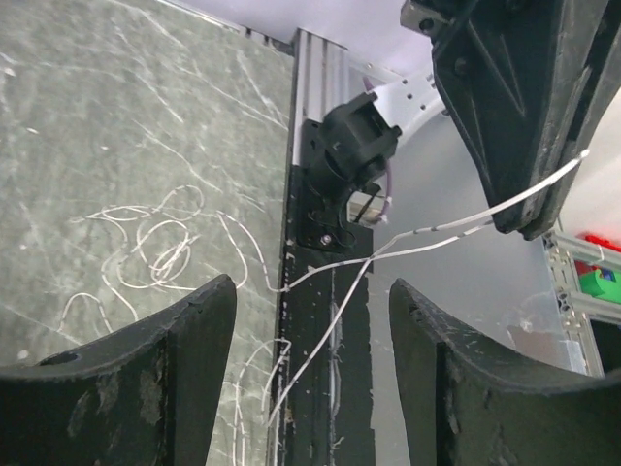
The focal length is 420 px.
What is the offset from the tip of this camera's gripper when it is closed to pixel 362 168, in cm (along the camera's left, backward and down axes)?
(-5.7, -31.3, -9.0)

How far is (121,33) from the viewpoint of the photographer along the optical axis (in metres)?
0.539

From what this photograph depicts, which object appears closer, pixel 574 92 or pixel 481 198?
pixel 574 92

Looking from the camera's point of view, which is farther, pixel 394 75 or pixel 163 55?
pixel 394 75

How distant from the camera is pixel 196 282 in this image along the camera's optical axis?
45.0cm

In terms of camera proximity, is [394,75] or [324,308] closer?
[324,308]

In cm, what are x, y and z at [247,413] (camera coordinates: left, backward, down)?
(6.2, -41.8, 17.9)

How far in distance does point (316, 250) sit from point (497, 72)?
0.395 m

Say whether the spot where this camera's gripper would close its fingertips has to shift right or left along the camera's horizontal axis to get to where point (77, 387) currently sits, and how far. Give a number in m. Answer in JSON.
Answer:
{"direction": "left", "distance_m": 0.032}

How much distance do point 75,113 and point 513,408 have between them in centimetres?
52.8

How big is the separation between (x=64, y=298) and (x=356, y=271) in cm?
32.2

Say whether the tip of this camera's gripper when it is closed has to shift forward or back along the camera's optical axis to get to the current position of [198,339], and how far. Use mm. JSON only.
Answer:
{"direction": "back", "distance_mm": 42}

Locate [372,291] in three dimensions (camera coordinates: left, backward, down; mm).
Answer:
(-80, -539, 76)

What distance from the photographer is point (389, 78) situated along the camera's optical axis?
0.739 m

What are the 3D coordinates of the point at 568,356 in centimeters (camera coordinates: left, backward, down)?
(-42.0, -65.7, 20.1)

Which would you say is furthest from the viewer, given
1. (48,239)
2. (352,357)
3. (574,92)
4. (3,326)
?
(352,357)

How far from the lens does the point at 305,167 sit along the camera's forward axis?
1.859ft

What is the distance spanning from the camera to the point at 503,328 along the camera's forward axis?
616mm

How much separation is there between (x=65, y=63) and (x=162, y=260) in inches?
10.21

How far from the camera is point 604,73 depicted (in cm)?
12.2

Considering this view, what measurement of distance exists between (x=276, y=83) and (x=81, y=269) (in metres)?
0.371

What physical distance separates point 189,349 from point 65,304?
13.78 inches

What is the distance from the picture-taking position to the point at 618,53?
12.2cm

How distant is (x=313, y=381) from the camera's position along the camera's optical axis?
0.458 metres

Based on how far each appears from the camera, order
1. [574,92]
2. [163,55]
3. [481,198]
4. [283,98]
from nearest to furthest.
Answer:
[574,92]
[163,55]
[283,98]
[481,198]

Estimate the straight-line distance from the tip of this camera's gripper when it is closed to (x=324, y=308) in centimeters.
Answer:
35.9

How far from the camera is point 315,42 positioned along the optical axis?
2.282 feet
